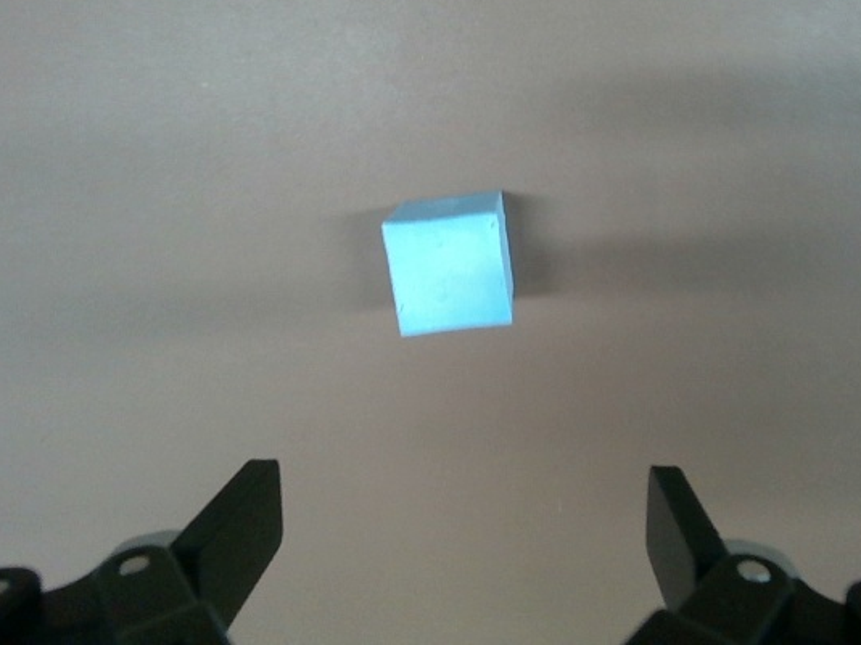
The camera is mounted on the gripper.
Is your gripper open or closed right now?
Open
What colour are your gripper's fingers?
Black
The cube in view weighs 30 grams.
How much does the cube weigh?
30 grams
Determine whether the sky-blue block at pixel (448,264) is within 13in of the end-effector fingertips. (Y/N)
Y
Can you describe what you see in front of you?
A single light blue cube sits on a plain greyish-beige surface, with two black gripper fingers spread apart at the bottom of the view.
